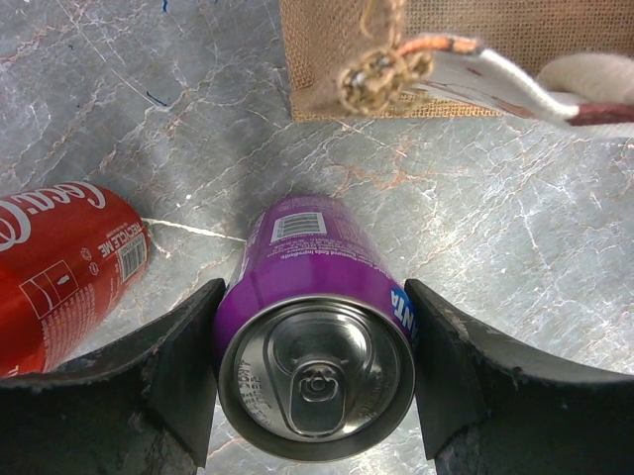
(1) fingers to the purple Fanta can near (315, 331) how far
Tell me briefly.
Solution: Roughly 4.9 cm.
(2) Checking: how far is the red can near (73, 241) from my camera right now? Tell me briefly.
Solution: That's 14.1 cm.
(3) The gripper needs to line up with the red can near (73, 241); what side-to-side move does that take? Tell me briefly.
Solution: 8.9 cm to the left, approximately.
